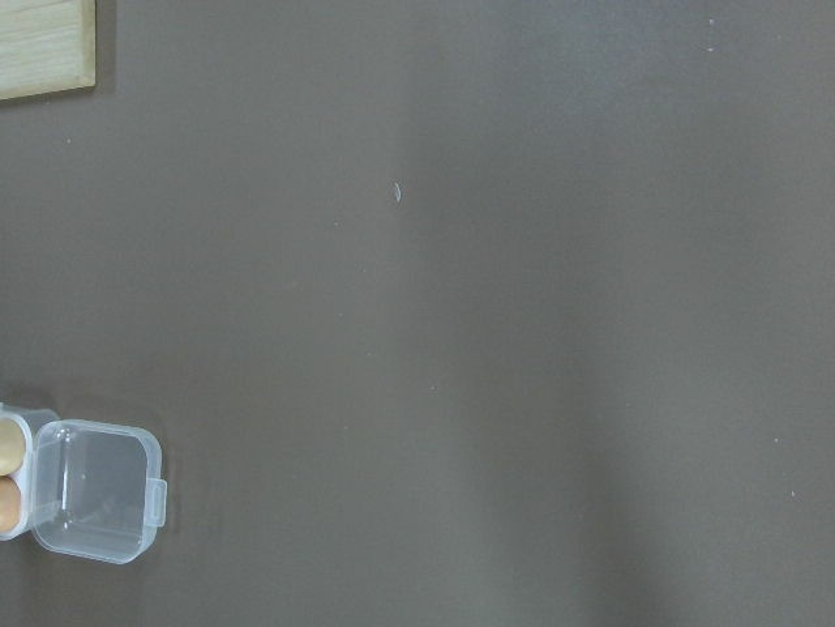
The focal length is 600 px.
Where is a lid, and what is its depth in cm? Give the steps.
Pixel: (99, 490)
Edge pixels: (95, 558), (103, 424)
Size in pixels = √((103 − 95)² + (558 − 424)²) = 134 px
True size ≈ 10.2 cm
Distance from the camera = focal length × true size ÷ size in pixels = 600 × 10.2 ÷ 134 = 45.7 cm
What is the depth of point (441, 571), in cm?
41.6
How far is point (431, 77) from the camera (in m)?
0.415
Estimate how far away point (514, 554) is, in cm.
40.2
